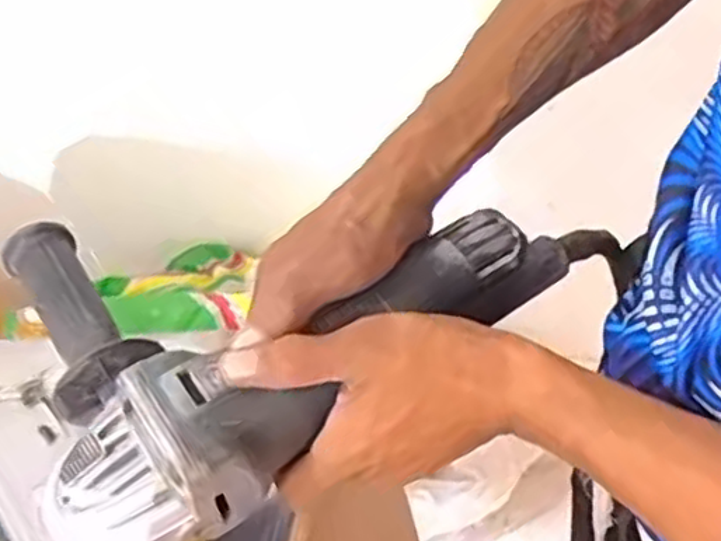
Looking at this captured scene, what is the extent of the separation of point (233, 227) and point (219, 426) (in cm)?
145.4

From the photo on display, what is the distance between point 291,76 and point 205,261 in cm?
42.4

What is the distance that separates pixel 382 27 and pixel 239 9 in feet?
1.064

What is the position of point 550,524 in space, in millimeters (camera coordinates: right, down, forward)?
(293, 390, 1276)

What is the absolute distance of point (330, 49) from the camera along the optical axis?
5.322 feet

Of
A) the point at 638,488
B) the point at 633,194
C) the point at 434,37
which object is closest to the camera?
the point at 638,488

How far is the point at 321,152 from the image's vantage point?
180.4 cm

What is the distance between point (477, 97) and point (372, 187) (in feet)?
0.230

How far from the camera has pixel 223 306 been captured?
116.8 centimetres

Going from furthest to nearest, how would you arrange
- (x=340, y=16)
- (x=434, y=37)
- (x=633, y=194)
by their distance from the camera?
(x=434, y=37) > (x=340, y=16) > (x=633, y=194)

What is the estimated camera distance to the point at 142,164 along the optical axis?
5.102 feet

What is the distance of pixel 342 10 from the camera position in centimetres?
155.5

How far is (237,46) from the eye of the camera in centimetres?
149.0

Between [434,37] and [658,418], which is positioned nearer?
[658,418]

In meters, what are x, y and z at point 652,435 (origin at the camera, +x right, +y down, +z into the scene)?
(0.114, 0.064, 0.319)

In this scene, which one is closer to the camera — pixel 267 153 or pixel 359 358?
pixel 359 358

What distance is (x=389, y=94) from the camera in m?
1.779

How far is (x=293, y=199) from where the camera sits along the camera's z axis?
183.2 cm

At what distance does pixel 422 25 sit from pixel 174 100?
54.3 cm

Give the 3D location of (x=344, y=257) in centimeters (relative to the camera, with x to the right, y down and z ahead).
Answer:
(-0.7, -0.6, 38.6)

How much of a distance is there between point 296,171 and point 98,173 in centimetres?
42.2

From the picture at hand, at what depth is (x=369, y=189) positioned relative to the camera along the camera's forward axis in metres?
0.415

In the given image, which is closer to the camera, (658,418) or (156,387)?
(658,418)
